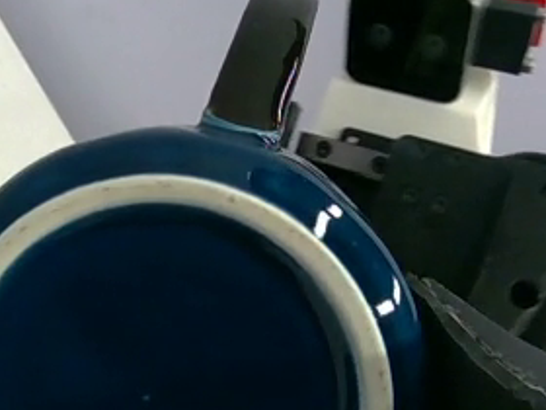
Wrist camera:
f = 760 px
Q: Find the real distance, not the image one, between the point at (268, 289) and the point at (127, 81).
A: 71.6 centimetres.
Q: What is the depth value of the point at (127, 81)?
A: 79.8 centimetres.
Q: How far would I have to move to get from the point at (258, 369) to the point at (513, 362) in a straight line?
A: 3.6 centimetres.
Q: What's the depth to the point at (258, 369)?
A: 11.5 centimetres.
